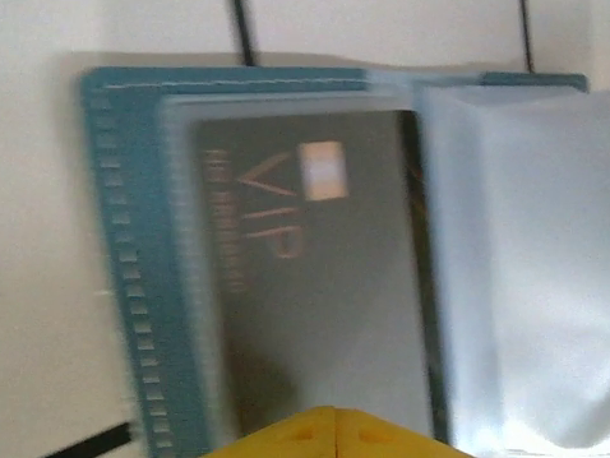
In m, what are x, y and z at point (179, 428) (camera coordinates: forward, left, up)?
(0.086, 0.022, -0.034)

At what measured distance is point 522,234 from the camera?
118mm

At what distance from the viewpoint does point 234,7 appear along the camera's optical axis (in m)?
0.097

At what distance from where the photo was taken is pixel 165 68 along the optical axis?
0.285 feet

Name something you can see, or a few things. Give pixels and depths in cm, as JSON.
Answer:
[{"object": "black credit card", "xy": [300, 287], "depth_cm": 9.7}]

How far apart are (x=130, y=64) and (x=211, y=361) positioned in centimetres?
5.2

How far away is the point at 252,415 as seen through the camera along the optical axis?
3.62 inches

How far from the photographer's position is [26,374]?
0.076 m

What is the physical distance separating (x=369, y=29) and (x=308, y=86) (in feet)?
0.088

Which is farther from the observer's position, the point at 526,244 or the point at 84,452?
the point at 526,244

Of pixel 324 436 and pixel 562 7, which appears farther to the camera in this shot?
pixel 562 7

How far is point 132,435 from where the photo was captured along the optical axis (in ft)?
0.279

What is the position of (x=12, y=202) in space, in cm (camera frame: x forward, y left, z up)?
(7.6, 4.3, 0.4)

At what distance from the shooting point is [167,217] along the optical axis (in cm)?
8.5

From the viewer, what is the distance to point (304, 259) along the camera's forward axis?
9.8 centimetres

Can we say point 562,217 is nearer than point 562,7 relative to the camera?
Yes
